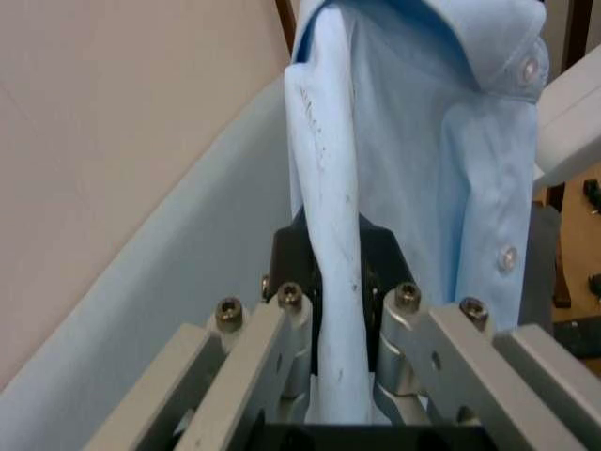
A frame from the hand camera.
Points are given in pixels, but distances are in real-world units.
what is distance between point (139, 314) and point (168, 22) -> about 471 mm
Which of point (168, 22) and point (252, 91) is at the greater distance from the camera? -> point (252, 91)
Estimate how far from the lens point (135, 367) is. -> about 552 mm
